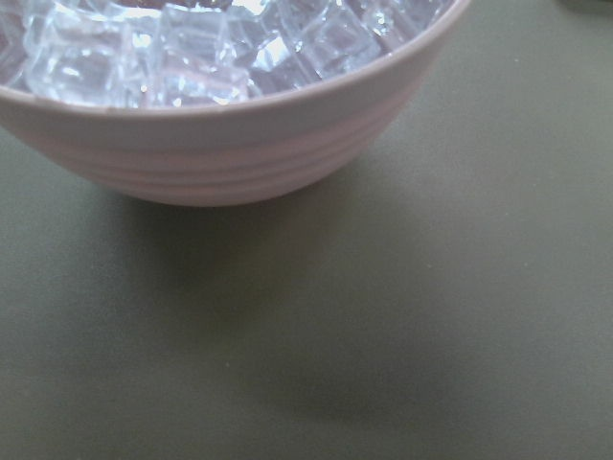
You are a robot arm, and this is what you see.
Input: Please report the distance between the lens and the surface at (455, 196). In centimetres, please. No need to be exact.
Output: 21
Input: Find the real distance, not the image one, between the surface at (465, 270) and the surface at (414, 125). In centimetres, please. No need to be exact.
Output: 9
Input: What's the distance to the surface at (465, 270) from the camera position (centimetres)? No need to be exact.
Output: 19
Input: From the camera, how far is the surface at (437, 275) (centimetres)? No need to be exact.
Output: 19
